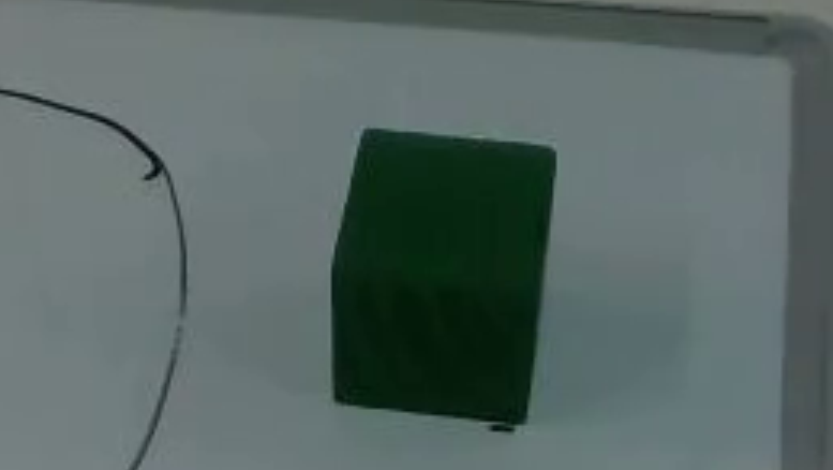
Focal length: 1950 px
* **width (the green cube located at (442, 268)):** 49 mm
